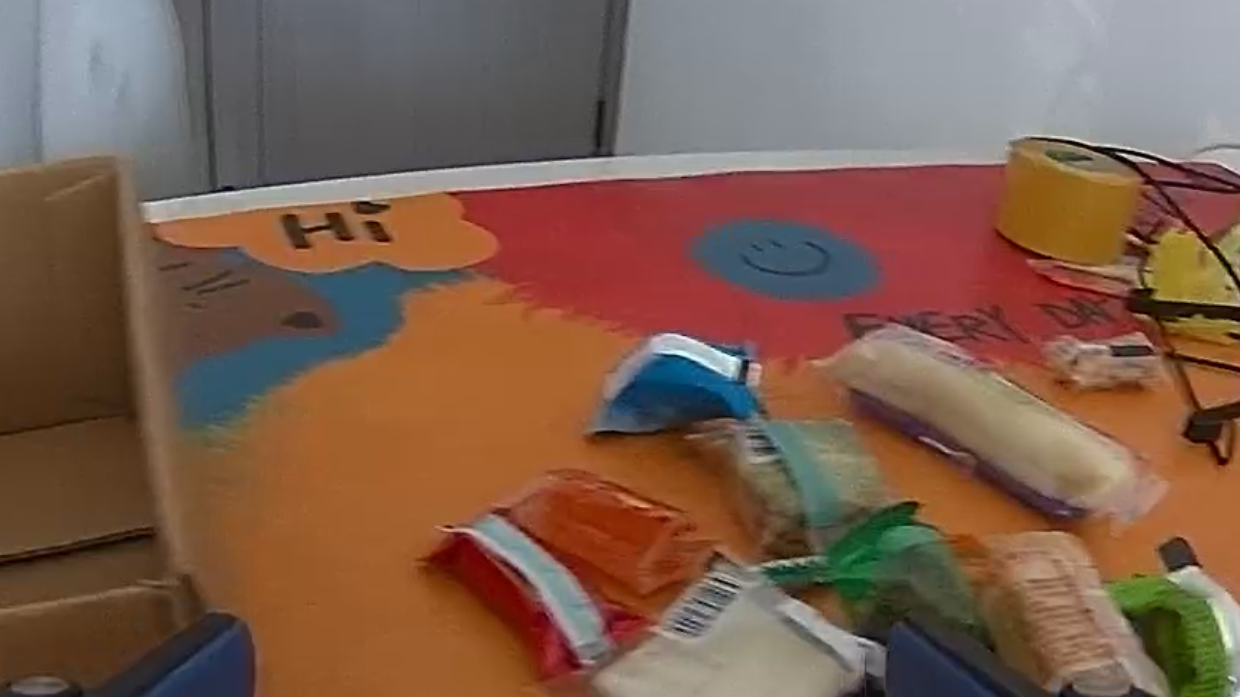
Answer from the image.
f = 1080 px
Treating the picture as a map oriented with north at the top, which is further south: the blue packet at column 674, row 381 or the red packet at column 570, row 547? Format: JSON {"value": "the red packet"}
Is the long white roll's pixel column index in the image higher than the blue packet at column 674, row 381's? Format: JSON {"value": "yes"}
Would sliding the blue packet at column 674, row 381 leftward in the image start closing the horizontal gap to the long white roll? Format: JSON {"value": "no"}
